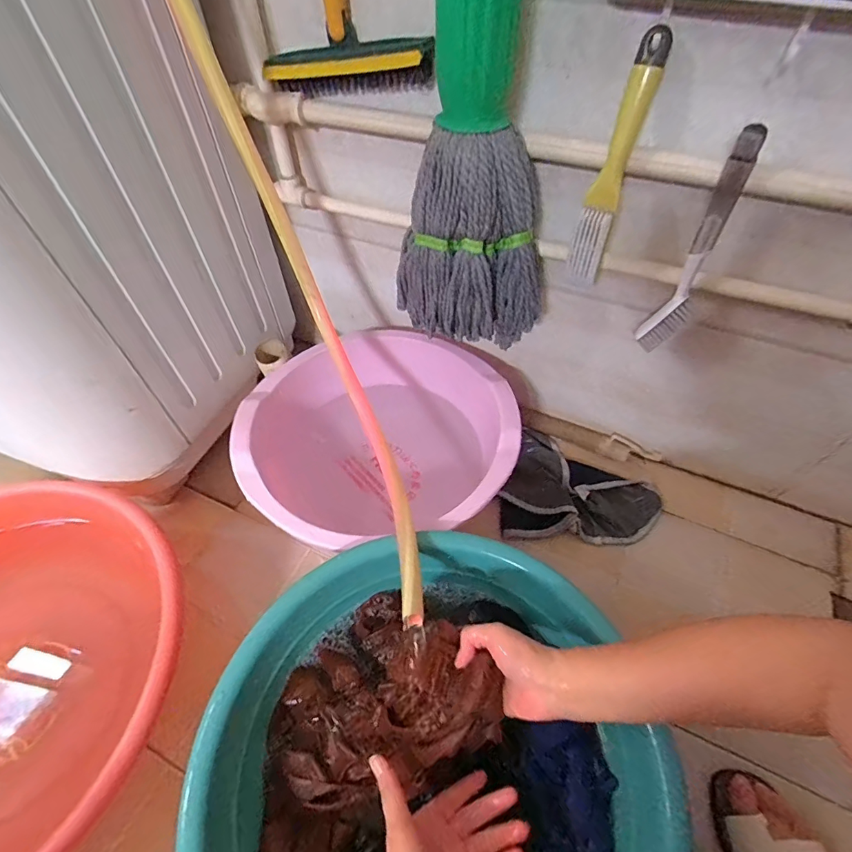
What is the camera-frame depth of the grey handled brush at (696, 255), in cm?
48.6
